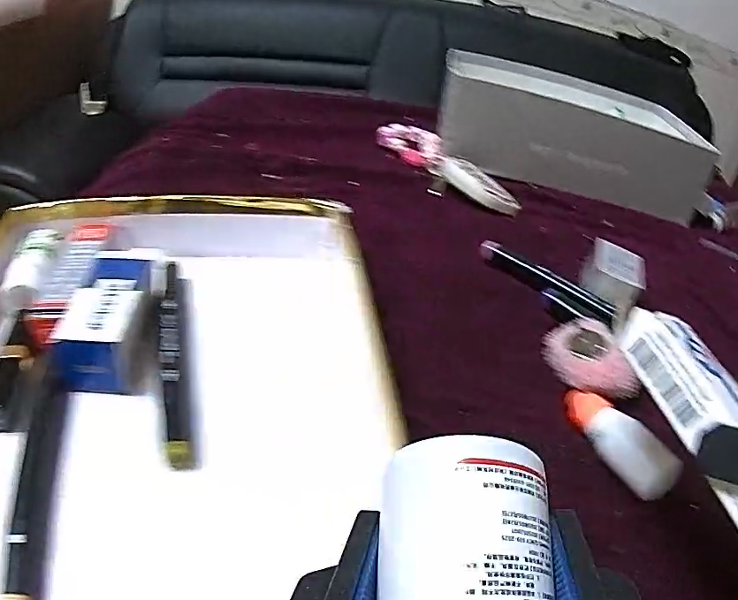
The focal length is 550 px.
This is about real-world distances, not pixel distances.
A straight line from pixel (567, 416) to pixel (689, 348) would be 11.2 centimetres long.
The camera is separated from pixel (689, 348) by 17.5 centimetres.
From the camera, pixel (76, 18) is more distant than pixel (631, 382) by 103.2 centimetres.
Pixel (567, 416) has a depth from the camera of 27.6 centimetres.
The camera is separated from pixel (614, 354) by 28.3 centimetres.
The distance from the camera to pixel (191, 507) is 20.5 centimetres.
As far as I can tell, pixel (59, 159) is 112.6 centimetres from the camera.
